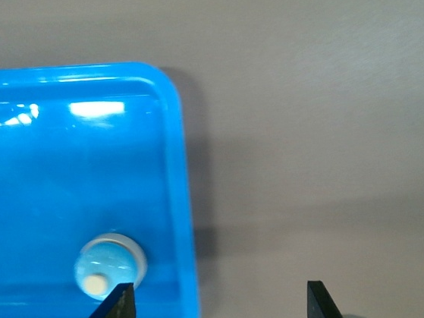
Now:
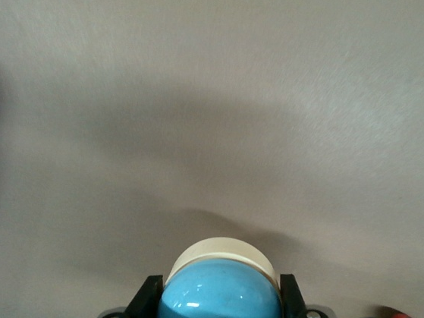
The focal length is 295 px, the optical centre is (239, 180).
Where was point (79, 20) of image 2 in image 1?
[244, 19]
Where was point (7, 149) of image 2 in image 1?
[221, 128]
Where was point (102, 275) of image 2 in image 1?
[312, 189]
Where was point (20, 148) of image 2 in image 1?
[230, 123]
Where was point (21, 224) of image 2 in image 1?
[245, 177]
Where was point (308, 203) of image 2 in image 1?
out of view
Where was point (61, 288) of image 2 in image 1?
[285, 211]
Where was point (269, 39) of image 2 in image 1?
out of view
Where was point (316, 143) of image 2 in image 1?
out of view
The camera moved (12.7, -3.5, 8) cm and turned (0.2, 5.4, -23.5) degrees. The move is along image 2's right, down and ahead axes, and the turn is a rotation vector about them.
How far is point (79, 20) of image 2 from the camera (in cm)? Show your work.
Match in image 1: (244, 19)
Lens distortion: small
Without the rotation = (244, 19) rotated by (-0.2, -5.4, 23.5) degrees = (280, 31)
Disparity in x = 280 − 79 = 201 px
Pixels from centre = 280 − 239 = 41 px
Depth = (focal length × move right − pixels from centre × move ahead) ÷ disparity = (295 × 12.7 − 41 × 8) ÷ 201 = (3746.5 − 328) ÷ 201 = 3418.5 ÷ 201 = 17.0 cm
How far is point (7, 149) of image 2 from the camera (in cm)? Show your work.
Match in image 1: (221, 128)
Lens distortion: small
Without the rotation = (221, 128) rotated by (-0.2, -5.4, 23.5) degrees = (216, 120)
Disparity in x = 216 − 7 = 209 px
Pixels from centre = 216 − 239 = -23 px
Depth = (focal length × move right − pixels from centre × move ahead) ÷ disparity = (295 × 12.7 − (-23) × 8) ÷ 209 = (3746.5 − (-184)) ÷ 209 = 3930.5 ÷ 209 = 18.8 cm
